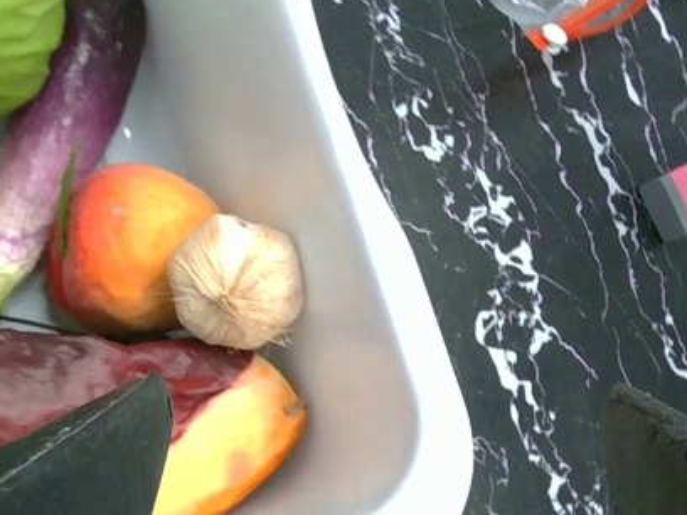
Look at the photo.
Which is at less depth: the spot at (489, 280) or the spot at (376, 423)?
spot at (376, 423)
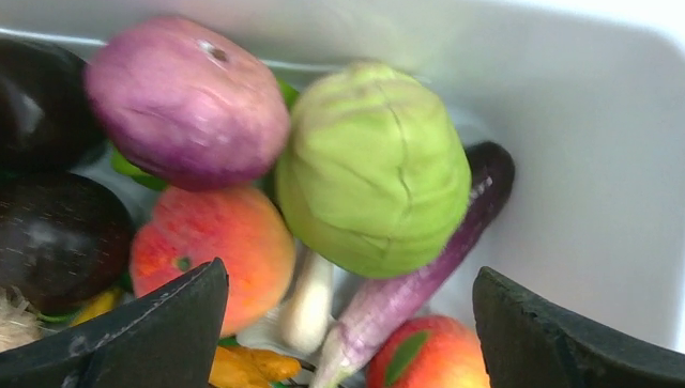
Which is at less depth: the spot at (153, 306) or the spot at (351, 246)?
spot at (153, 306)
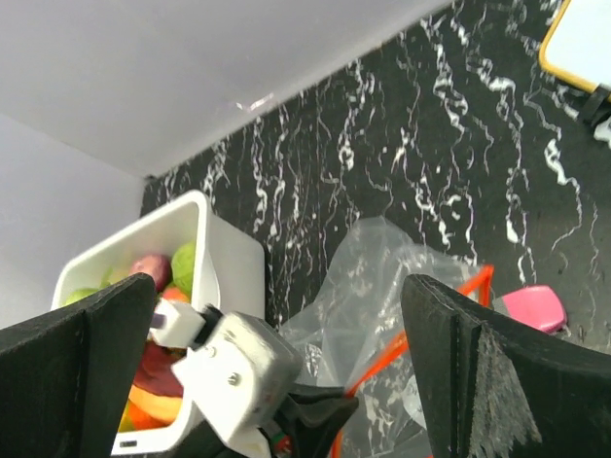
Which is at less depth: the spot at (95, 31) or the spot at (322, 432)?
spot at (322, 432)
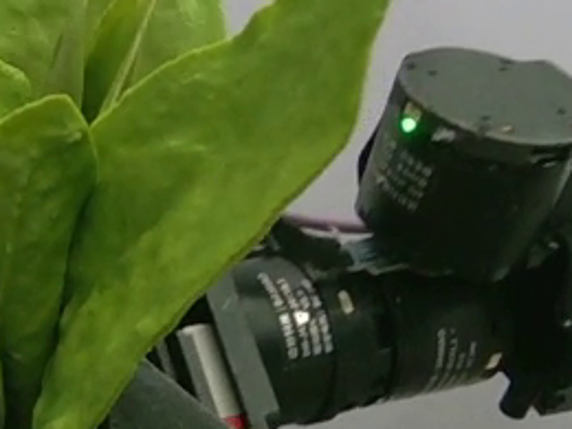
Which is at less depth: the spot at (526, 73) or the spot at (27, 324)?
spot at (27, 324)
